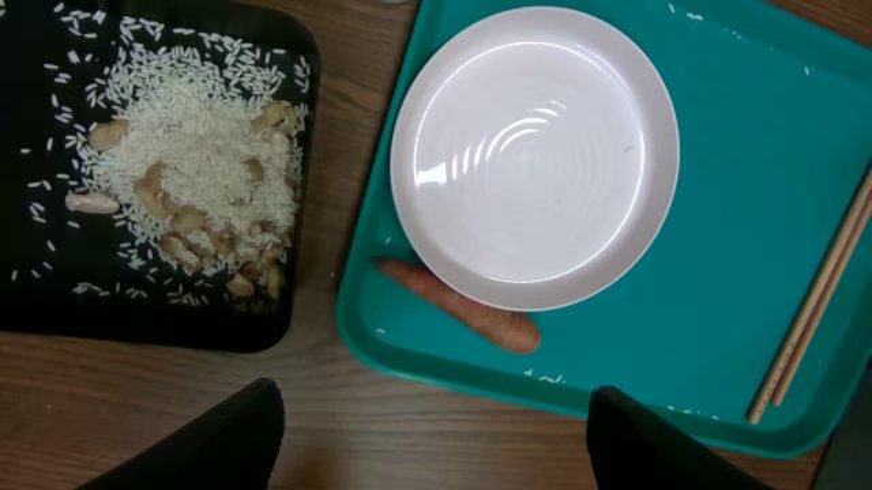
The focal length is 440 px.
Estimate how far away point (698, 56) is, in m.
0.293
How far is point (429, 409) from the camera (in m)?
0.323
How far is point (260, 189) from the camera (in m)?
0.263
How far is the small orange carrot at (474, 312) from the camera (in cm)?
29.3
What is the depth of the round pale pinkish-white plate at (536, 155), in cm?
28.7
